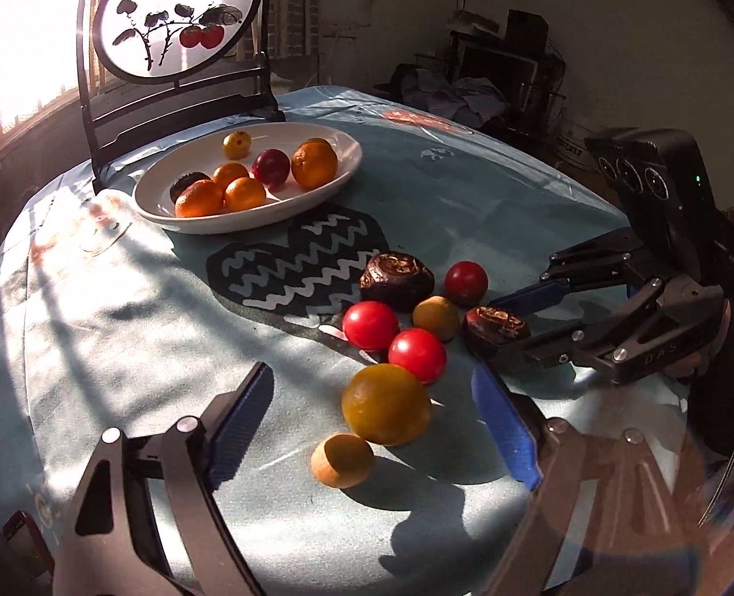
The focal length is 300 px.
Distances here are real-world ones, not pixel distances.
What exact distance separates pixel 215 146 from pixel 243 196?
200mm

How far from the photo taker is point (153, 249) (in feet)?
0.690

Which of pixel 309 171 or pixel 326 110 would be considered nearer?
pixel 309 171

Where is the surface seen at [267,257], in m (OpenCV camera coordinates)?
(-0.075, -0.030, 0.212)

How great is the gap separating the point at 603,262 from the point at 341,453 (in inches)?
7.52

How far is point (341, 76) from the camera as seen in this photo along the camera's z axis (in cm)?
107.6

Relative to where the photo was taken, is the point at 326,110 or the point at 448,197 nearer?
the point at 448,197

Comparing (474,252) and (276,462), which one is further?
(474,252)

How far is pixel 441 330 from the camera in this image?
166mm

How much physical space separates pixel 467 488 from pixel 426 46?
5.863ft

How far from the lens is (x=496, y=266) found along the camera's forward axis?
0.750ft

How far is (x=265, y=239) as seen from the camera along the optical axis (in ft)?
0.743

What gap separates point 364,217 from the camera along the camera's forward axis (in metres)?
0.256

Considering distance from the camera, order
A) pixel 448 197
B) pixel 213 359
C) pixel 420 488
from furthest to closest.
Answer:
1. pixel 448 197
2. pixel 213 359
3. pixel 420 488

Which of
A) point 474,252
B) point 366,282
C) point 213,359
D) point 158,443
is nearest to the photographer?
point 158,443

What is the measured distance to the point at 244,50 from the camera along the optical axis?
0.688 m

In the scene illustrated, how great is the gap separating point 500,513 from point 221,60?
1295 mm

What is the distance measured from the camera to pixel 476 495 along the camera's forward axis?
114mm

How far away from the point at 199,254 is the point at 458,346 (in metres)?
0.203

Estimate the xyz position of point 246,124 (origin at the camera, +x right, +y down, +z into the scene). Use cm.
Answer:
(-23.1, -32.4, 45.5)

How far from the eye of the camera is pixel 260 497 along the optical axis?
0.360 ft

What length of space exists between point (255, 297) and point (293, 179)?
0.153 metres

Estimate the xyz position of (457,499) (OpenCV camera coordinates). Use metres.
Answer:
(0.043, 0.097, 0.114)
